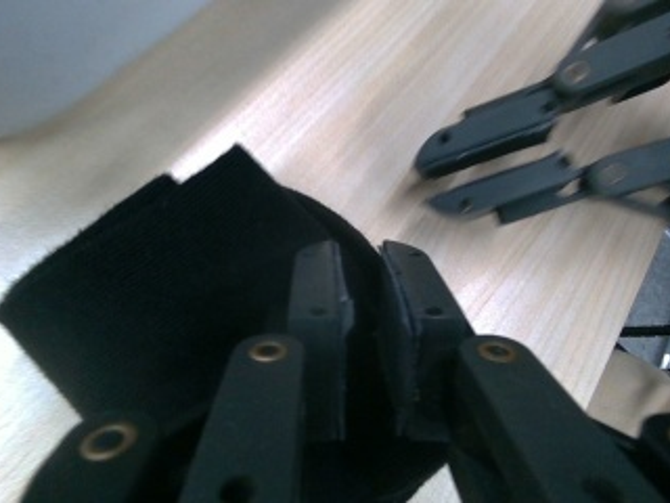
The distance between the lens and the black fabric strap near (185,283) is 88 mm.
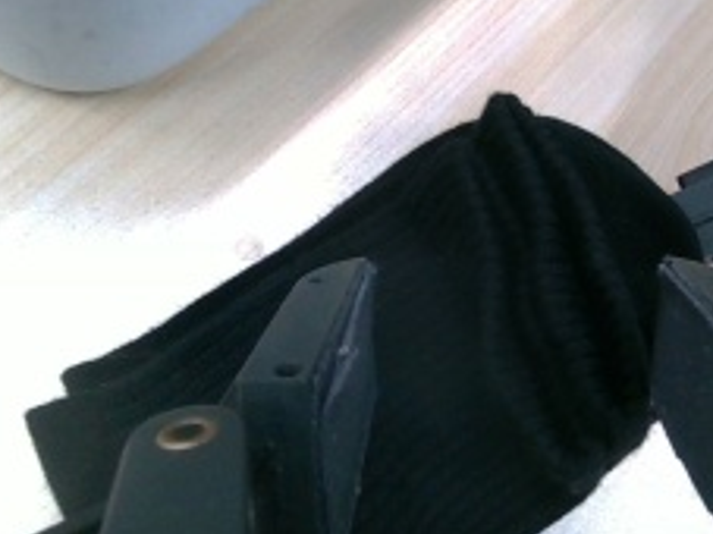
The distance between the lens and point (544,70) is 184 mm.
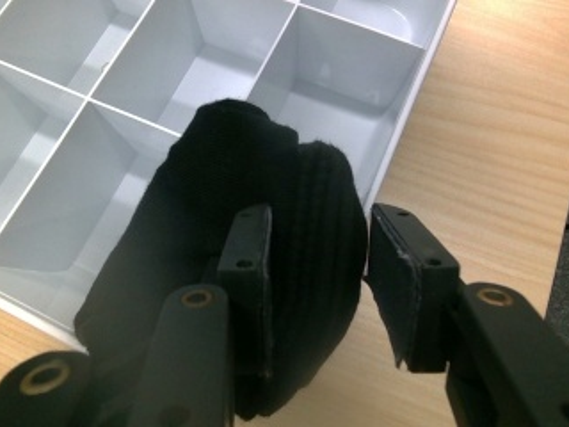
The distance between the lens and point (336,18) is 168 mm.
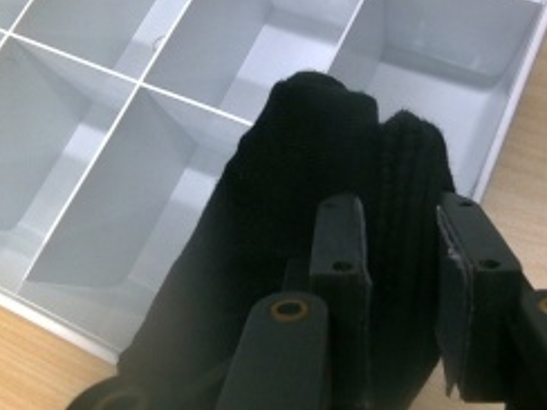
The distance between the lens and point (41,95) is 226 mm.
